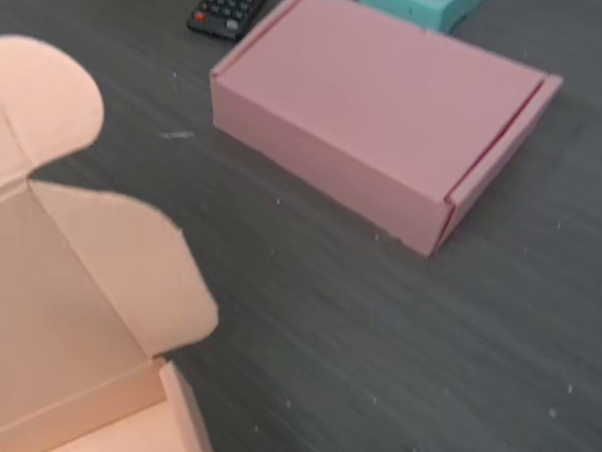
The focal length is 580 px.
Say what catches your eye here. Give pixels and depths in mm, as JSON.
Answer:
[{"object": "closed pink box", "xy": [372, 108], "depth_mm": 348}]

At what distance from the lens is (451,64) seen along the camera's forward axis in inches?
14.46

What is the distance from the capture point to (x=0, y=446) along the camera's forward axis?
0.22 meters

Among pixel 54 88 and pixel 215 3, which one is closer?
pixel 54 88

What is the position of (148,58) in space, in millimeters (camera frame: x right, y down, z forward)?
(-114, -120, 429)

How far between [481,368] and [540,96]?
0.14 meters

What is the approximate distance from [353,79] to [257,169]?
0.243 ft

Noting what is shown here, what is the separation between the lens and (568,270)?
1.147 feet

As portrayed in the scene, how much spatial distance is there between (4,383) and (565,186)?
1.010 ft

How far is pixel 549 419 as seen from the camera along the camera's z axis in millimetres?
309

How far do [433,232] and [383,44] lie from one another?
0.11 metres

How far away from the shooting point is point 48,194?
0.16 m

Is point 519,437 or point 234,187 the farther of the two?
point 234,187

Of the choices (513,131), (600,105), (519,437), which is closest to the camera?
(519,437)

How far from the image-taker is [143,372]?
0.721ft

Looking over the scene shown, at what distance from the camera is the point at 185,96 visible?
407 millimetres

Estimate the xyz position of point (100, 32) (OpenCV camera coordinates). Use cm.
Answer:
(-16.1, -15.0, 44.6)

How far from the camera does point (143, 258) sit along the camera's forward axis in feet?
0.59
